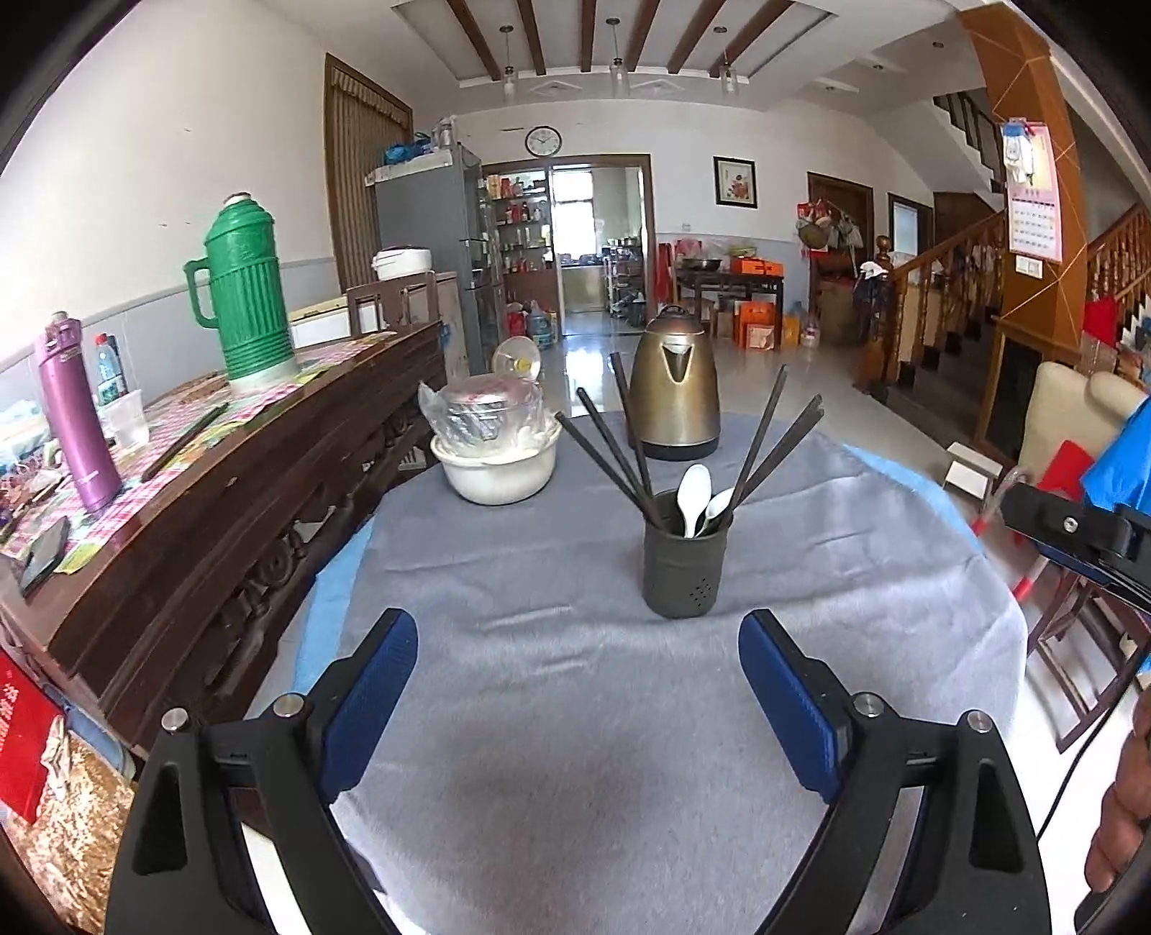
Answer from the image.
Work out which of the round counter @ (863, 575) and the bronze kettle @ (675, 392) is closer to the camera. The round counter is nearer.
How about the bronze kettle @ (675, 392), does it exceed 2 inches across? yes
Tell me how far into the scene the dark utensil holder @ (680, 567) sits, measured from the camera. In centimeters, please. That's 37.1 centimeters.
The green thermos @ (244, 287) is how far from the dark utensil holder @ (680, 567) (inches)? About 27.8 inches, straight-line.
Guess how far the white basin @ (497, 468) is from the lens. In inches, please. 21.8 inches, roughly.
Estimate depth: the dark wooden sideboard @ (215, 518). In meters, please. I'd estimate 0.318 meters.
